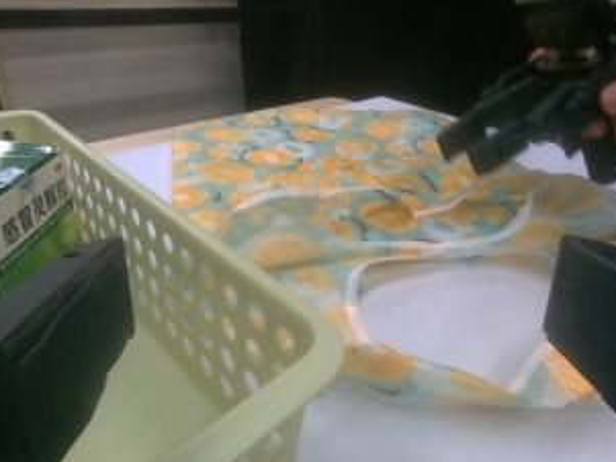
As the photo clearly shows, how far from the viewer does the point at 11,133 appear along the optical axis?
288 mm

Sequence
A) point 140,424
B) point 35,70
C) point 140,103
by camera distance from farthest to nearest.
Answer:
point 140,103 → point 35,70 → point 140,424

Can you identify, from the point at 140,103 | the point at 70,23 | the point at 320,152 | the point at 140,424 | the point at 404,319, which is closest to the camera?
the point at 140,424

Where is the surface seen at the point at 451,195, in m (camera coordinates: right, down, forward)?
(0.132, -0.033, 0.414)

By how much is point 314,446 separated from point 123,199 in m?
0.144

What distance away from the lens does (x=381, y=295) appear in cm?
28.3

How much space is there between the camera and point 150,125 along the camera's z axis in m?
1.584

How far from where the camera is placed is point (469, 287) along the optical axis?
29.8 centimetres

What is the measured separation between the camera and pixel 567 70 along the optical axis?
1.009ft

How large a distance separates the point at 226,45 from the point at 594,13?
5.100ft

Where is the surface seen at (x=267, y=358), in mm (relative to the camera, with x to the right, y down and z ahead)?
(-15, 45, 157)

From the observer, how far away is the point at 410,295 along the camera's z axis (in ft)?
0.935

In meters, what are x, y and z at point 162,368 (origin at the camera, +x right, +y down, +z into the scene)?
(-0.072, 0.068, 0.217)

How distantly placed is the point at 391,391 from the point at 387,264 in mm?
115

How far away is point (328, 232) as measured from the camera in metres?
0.328

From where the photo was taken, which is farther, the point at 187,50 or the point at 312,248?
the point at 187,50

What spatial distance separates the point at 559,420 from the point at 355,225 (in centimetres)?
18.1

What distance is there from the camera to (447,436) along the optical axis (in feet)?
0.659

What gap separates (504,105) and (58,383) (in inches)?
13.93

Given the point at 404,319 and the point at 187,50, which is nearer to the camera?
the point at 404,319

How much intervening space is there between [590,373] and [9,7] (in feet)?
3.962

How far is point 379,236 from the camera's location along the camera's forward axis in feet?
1.096

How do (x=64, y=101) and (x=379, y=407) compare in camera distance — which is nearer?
(x=379, y=407)
